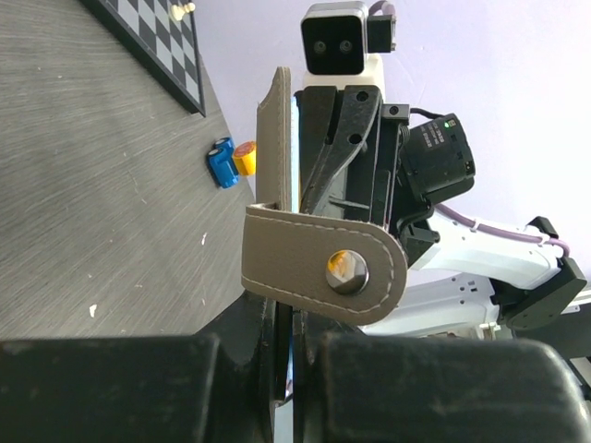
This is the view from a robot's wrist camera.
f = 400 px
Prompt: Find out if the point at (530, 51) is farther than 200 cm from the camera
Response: no

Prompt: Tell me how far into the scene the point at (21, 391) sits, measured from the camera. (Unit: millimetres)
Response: 31 mm.

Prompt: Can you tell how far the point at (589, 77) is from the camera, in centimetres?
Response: Around 69.5 cm.

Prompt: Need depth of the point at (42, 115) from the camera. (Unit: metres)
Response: About 0.311 m.

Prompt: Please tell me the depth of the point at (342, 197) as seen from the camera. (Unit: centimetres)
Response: 24.8 cm.

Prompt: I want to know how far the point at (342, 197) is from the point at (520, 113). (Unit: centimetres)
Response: Looks like 63.7 cm.

